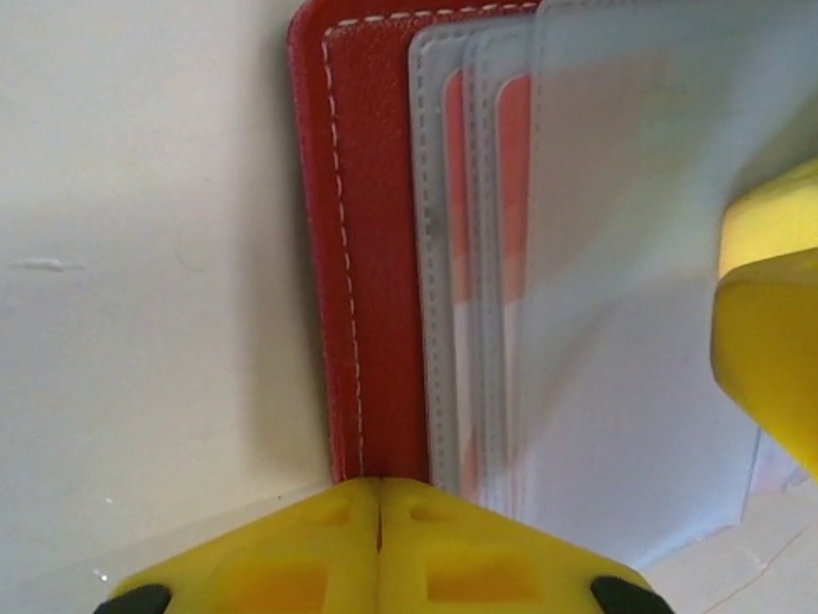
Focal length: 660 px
Laterally, the red cover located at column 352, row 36 lies away from the gripper tips by 0.3 centimetres to the left.
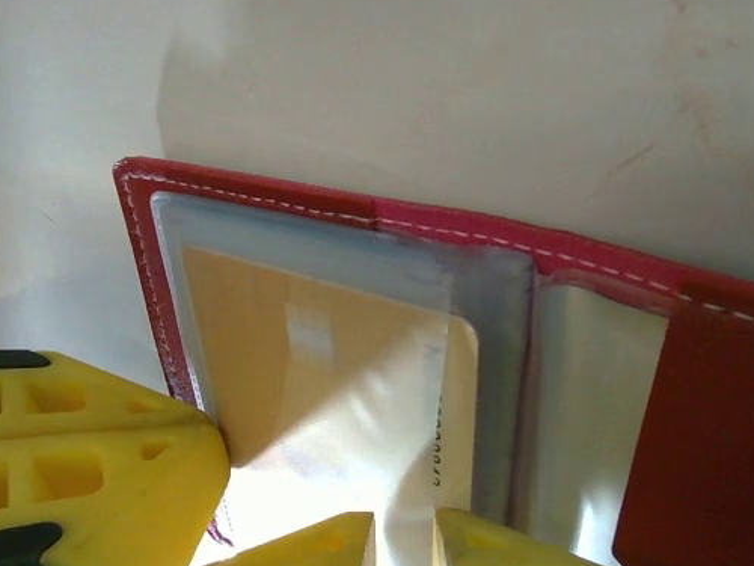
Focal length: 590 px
Laterally, the red card holder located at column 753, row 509 lies away from the gripper tips by 4.1 centimetres to the right.
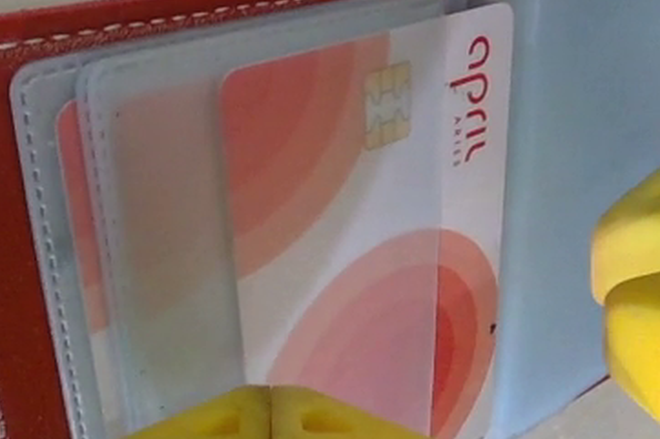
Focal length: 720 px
Laterally, the orange-and-pale credit card located at column 365, row 144 lies away from the gripper tips by 1.3 centimetres to the right.
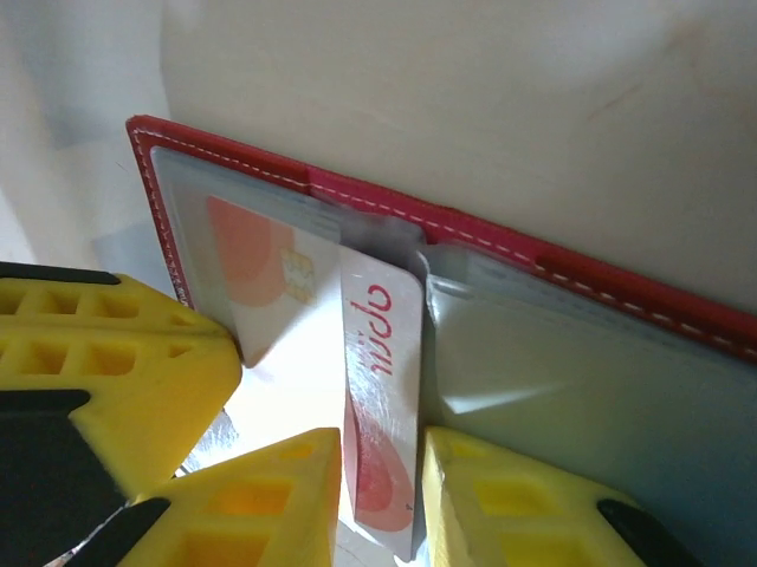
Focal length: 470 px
Laterally, the red cover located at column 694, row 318 lies away from the gripper tips by 3.5 centimetres to the right.
